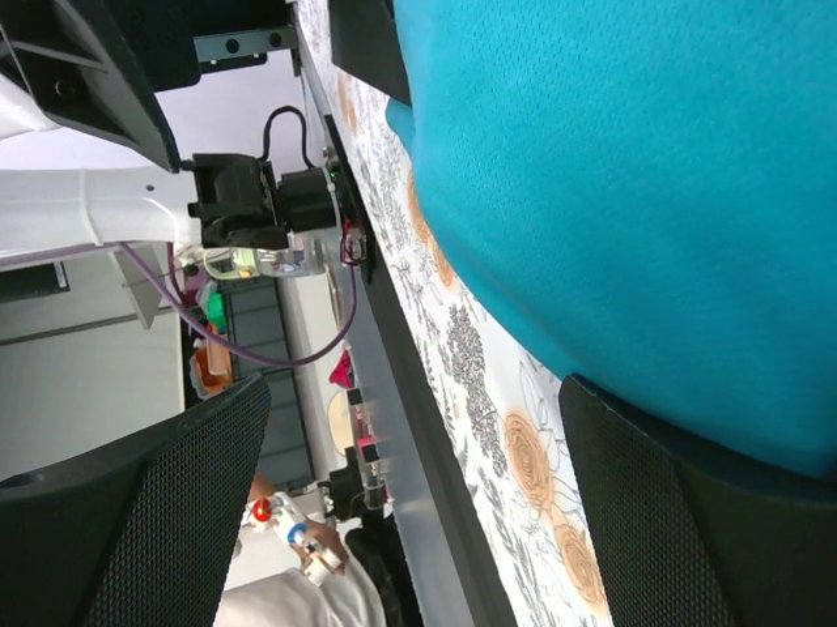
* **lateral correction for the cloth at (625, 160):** Right by 3.6 centimeters.
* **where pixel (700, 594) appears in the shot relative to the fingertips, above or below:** Below.
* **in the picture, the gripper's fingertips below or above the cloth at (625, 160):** Below.
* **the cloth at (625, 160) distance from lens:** 8.7 centimeters.
